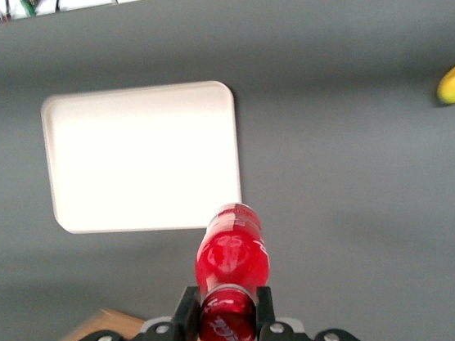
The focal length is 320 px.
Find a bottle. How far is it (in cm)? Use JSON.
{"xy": [232, 266], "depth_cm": 17.4}
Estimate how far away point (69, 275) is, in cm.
64.7
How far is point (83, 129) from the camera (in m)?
0.604
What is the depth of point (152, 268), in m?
0.624
